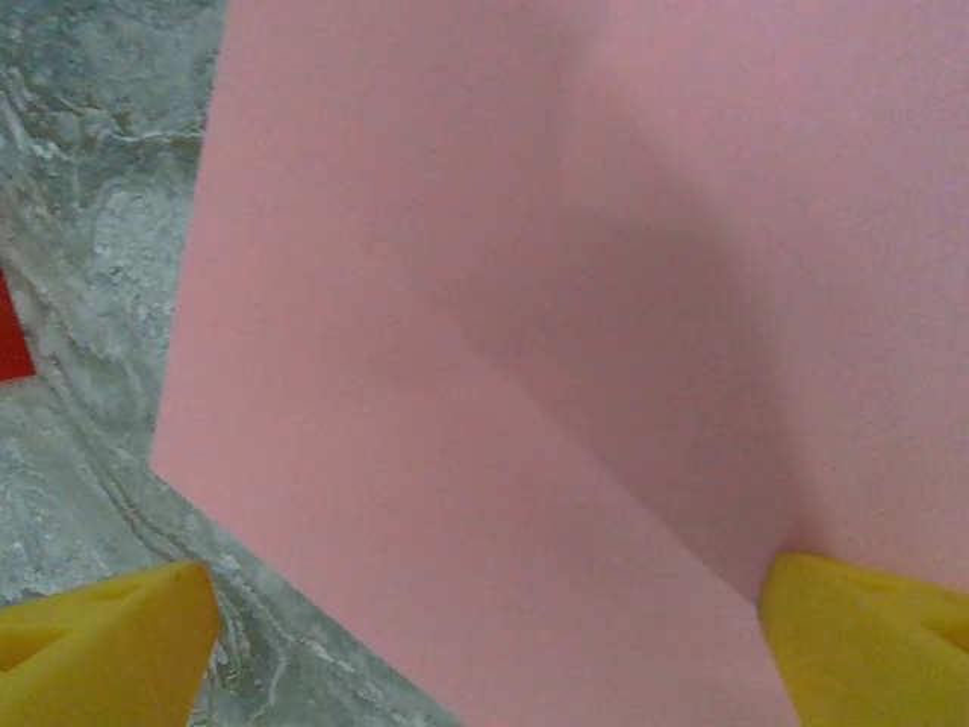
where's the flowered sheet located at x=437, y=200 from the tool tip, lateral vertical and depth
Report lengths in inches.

I don't see any flowered sheet in this image.

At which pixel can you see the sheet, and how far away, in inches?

x=500, y=333, 4.2 inches

